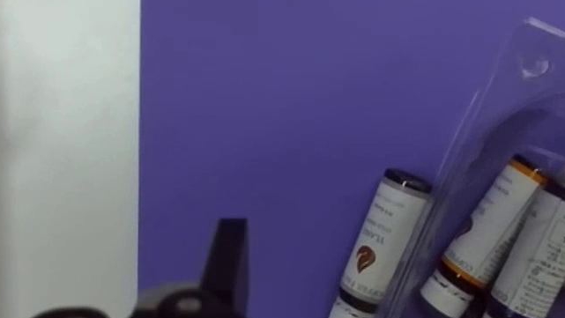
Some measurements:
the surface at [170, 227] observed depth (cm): 31.5
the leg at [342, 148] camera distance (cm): not found
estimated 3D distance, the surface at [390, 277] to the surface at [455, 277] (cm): 2.8
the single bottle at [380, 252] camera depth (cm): 28.5
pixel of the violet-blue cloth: [283, 29]
